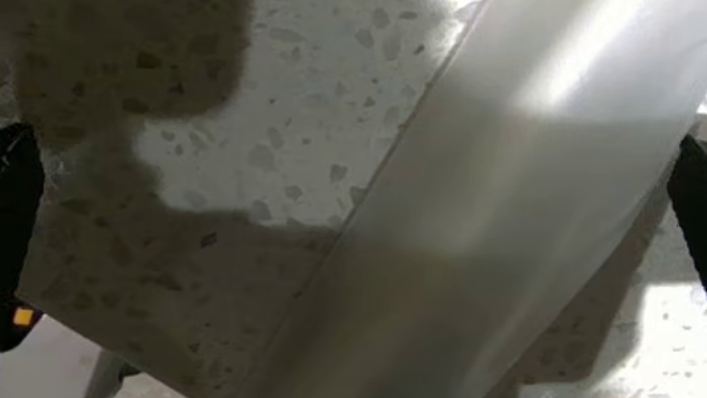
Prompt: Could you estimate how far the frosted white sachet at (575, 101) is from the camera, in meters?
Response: That's 0.12 m.

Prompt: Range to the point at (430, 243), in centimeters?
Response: Its depth is about 13 cm.

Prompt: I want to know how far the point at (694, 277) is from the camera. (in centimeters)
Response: About 15 cm.

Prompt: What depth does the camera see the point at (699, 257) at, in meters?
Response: Maybe 0.13 m.

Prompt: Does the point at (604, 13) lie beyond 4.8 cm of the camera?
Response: yes

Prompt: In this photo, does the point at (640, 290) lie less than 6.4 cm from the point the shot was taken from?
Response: no

